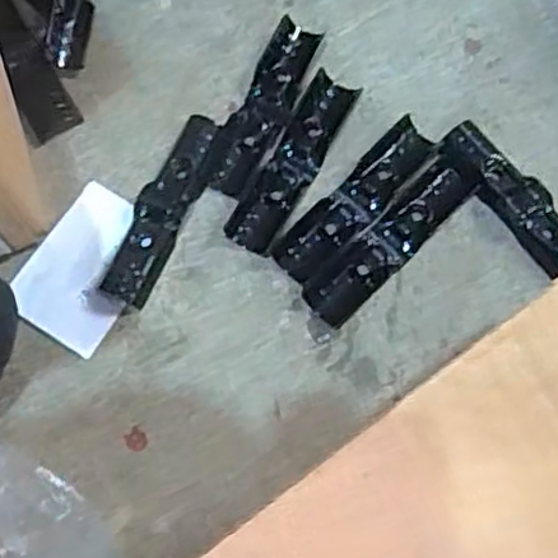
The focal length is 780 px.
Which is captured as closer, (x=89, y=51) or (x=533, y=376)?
(x=533, y=376)

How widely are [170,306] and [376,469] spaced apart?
9.70 inches

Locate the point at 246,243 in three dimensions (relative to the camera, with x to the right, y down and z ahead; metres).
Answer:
(-0.020, -0.022, 0.496)

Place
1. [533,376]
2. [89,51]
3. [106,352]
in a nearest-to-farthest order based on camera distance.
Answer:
[533,376] → [106,352] → [89,51]

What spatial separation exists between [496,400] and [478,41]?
334 millimetres

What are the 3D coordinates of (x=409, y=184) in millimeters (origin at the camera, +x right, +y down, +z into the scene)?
(84, -61, 502)

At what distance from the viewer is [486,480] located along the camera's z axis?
285mm

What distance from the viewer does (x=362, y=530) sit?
0.888 feet

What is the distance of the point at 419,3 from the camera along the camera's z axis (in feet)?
1.798

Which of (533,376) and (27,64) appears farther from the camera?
(27,64)

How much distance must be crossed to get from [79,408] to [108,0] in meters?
0.282

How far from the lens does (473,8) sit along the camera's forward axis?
0.546 meters

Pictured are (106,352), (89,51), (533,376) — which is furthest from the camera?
(89,51)

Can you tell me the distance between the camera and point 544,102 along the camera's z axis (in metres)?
0.527

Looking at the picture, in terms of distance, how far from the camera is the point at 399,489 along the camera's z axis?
0.274 metres

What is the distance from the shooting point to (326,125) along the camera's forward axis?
51.8 centimetres

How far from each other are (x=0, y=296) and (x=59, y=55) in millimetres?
187

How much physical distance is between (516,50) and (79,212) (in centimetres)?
31.3

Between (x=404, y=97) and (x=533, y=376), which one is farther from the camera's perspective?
(x=404, y=97)

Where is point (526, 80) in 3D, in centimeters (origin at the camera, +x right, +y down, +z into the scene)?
(16.8, -13.4, 53.1)

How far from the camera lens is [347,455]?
0.269 m

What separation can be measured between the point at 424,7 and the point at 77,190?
0.880 feet

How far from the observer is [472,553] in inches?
11.27
